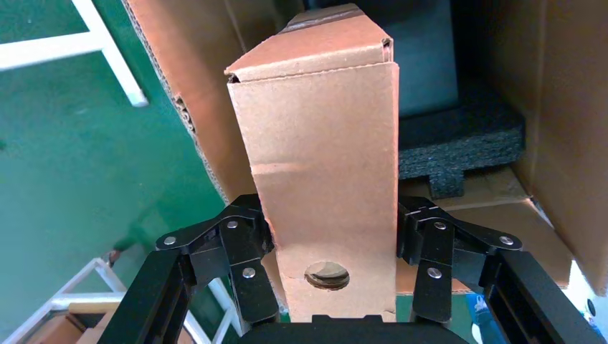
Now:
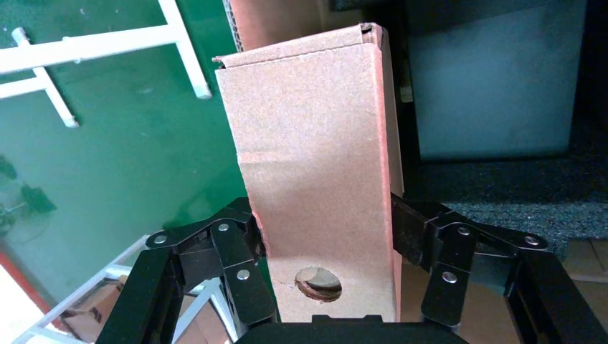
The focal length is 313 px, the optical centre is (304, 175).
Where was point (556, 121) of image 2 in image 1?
[446, 77]
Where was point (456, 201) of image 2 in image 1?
hidden
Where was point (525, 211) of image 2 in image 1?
[426, 153]
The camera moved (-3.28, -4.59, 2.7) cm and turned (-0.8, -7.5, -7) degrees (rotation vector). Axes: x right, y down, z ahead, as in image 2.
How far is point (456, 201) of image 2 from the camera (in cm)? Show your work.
Match in image 1: hidden, so can't triangulate
Estimated depth ≈ 33.7 cm
